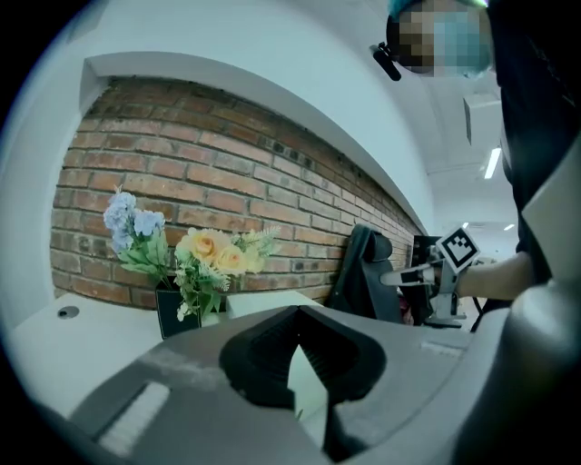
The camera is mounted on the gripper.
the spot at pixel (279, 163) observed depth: 44.1 cm
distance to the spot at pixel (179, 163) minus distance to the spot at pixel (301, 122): -13.5 cm
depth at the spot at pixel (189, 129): 27.9 cm
